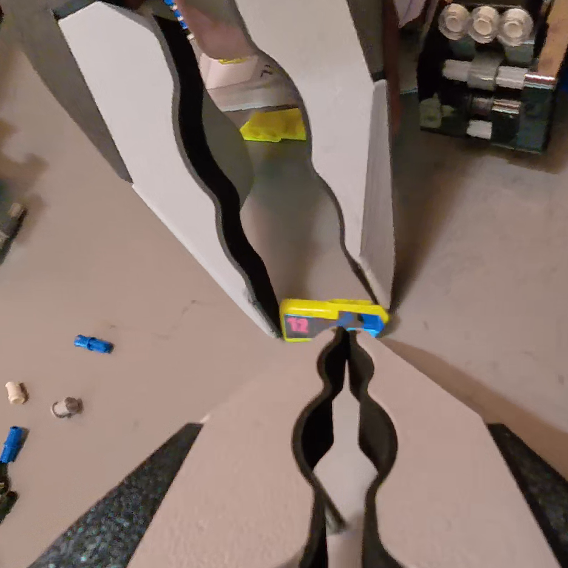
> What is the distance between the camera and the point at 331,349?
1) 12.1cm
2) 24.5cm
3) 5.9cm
1)
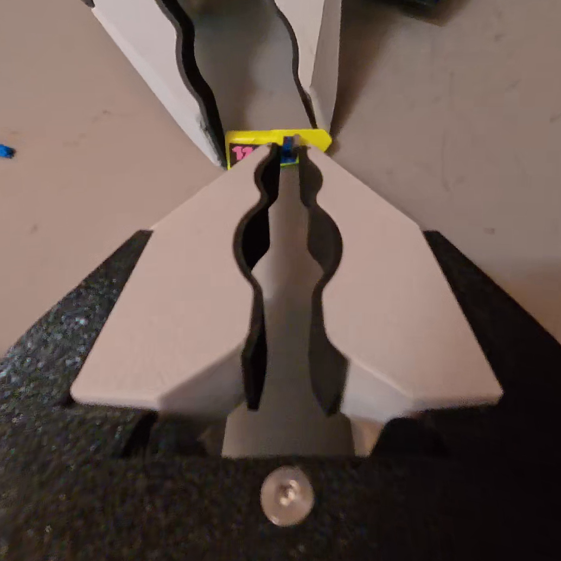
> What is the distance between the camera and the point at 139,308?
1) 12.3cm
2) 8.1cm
2)
